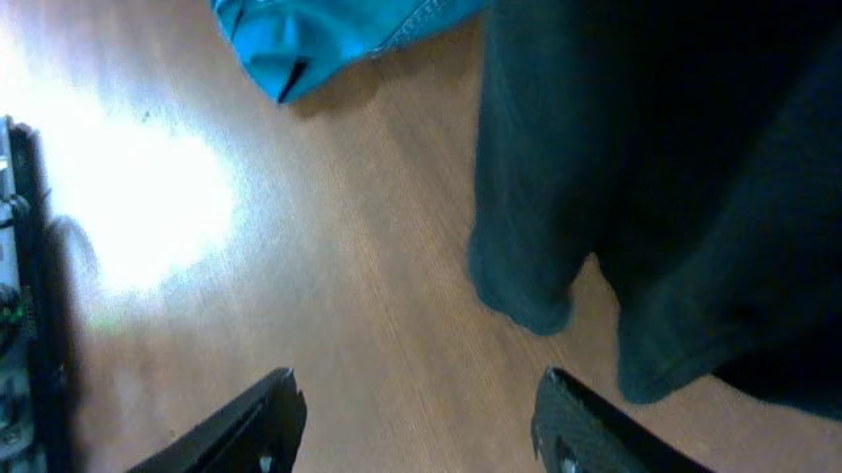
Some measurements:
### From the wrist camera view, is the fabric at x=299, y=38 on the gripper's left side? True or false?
True

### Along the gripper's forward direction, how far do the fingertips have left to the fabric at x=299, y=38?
293 millimeters

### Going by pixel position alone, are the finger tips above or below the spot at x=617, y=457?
Above

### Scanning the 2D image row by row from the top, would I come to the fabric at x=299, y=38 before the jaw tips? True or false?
True

